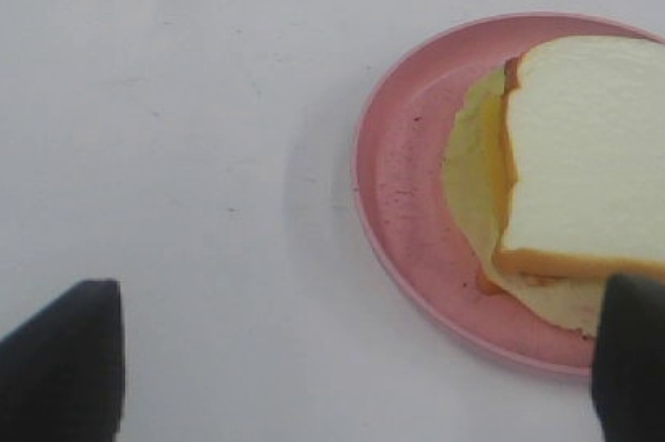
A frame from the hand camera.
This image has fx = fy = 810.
> Measure the sideways offset of the sandwich at (625, 173) from the jaws. Report lengths in centimeters.
Around 12.4 cm to the right.
> The gripper tips — how far from the round pink plate at (408, 195) (centimeters)?
Distance is 29.9 cm.
> Please estimate how far the sandwich at (625, 173) lies ahead of the gripper tips along its pointing axis. Report lengths in centimeters.
23.0 cm along the approach axis.
